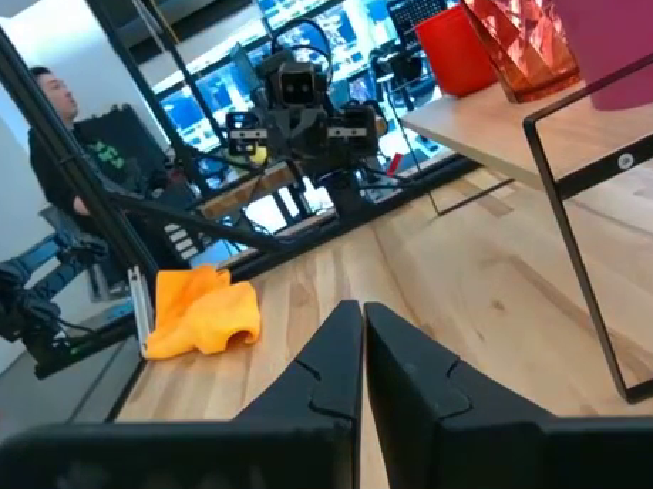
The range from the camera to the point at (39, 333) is 810 mm.
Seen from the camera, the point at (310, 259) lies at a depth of 734 mm.
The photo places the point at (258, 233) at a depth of 770 mm.
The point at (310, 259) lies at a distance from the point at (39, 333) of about 504 mm.
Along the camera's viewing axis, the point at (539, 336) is 349 mm out.
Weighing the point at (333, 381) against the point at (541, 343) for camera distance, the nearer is the point at (333, 381).
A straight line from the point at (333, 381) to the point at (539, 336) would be 329 mm long.
